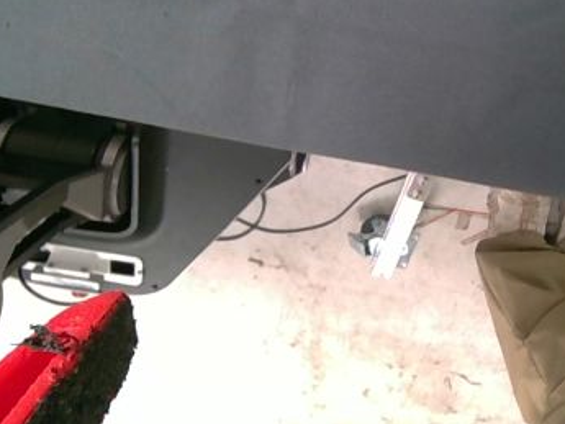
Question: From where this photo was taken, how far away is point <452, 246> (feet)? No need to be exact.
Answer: roughly 4 ft

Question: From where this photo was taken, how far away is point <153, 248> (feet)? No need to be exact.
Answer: roughly 3 ft

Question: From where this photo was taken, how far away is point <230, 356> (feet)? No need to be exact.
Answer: roughly 5 ft

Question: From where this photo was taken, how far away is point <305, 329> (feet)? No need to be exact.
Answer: roughly 5 ft

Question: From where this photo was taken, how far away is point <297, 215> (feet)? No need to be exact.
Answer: roughly 5 ft

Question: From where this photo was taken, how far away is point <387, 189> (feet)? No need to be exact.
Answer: roughly 4 ft

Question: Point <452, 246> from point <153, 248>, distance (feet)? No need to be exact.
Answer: roughly 2 ft

